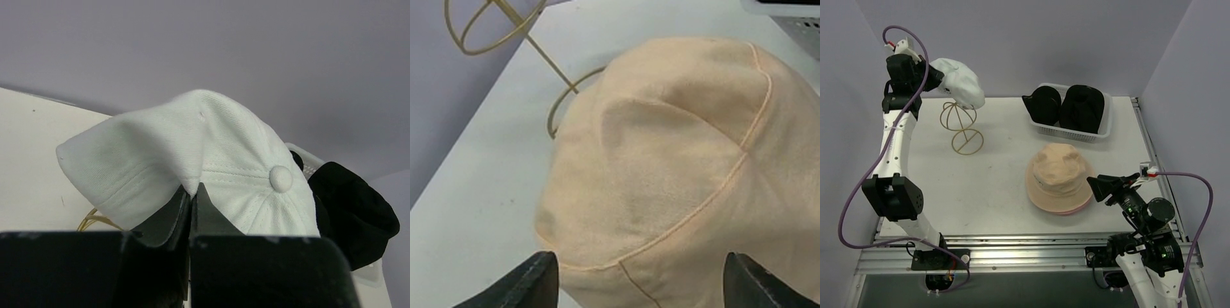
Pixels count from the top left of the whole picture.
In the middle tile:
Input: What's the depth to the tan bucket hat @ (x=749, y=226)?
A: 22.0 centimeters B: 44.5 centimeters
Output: A
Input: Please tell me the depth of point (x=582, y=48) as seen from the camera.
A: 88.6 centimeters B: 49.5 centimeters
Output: A
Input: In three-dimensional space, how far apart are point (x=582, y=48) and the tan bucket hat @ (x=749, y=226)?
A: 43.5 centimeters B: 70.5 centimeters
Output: B
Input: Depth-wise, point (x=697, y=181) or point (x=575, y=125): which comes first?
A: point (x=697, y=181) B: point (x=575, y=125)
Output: A
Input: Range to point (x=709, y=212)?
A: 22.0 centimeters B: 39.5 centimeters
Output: A
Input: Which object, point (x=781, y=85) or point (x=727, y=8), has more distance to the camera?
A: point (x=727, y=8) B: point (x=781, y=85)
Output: A
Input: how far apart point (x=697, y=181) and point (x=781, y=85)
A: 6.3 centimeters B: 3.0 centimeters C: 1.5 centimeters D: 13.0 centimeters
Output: A
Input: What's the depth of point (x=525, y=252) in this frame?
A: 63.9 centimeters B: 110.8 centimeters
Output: A
